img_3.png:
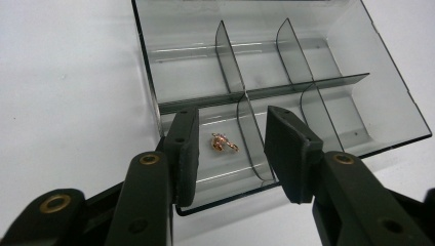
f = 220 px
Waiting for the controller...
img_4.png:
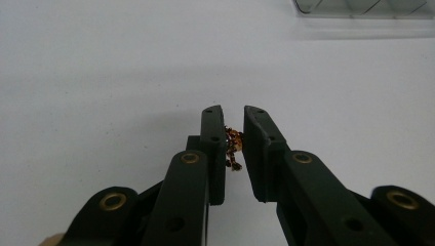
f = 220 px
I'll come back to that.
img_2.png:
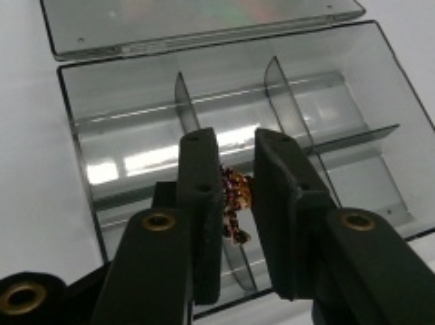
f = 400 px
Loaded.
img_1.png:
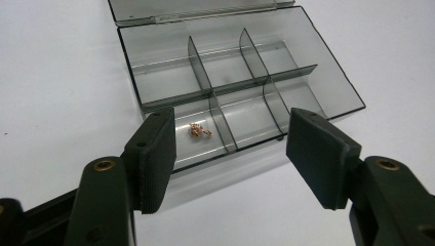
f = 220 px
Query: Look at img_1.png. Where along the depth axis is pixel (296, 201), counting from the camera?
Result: Approx. 7.7 inches.
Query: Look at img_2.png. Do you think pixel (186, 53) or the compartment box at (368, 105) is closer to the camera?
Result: Pixel (186, 53).
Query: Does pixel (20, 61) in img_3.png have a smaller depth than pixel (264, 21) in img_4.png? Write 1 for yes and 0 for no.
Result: 1
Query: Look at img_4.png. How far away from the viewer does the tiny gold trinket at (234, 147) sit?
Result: Approx. 4.1 inches.
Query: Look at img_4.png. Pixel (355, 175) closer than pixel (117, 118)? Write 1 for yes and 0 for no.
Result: 0
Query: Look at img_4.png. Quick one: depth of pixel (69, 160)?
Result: Approx. 4.6 inches.
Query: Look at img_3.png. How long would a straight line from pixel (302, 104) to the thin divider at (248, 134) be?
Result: Approx. 2.4 inches.
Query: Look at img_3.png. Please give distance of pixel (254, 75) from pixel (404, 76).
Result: Approx. 7.1 inches.
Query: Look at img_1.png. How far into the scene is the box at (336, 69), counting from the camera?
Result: Approx. 8.2 inches.
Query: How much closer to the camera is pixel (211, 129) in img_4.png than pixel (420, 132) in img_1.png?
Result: 6.8 inches.
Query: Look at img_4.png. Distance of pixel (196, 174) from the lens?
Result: Approx. 2.6 inches.
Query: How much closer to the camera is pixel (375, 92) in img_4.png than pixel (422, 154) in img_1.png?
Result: 2.2 inches.
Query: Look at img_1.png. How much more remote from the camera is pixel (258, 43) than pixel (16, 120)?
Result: Approx. 3.1 inches.
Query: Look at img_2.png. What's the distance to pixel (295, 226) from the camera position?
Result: Approx. 3.3 inches.
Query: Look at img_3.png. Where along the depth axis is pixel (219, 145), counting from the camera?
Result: Approx. 6.1 inches.
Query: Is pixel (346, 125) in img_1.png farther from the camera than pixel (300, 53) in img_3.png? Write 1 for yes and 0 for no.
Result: 1
